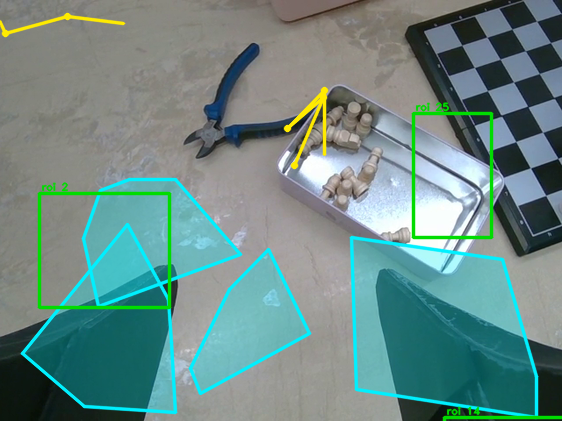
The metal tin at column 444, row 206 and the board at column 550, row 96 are 172 mm apart.
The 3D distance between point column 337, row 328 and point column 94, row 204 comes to 288 mm.
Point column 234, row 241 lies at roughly 395 mm from the camera.
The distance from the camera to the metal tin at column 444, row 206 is 389 mm.
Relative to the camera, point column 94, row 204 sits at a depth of 415 mm.
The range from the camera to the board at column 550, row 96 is 400 mm.
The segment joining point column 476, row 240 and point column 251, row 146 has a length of 257 mm.
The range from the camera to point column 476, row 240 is 379 mm.
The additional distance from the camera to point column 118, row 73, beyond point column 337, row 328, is 94 mm.
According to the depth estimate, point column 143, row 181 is 419 mm from the camera.
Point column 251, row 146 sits 423 mm from the camera.
